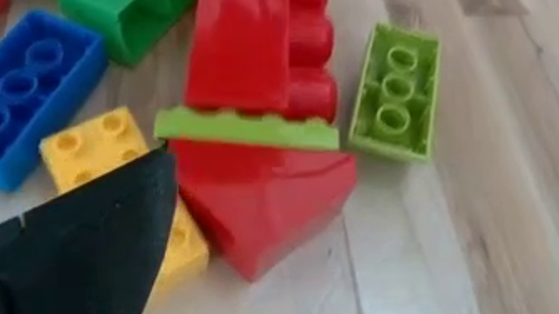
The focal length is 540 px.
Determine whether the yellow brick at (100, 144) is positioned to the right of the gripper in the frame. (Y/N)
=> N
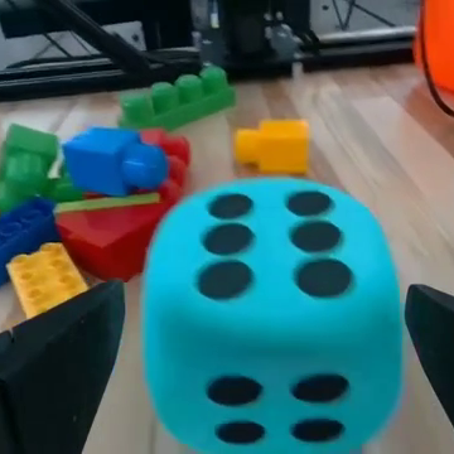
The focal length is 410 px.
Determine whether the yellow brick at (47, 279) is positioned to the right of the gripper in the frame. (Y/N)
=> N
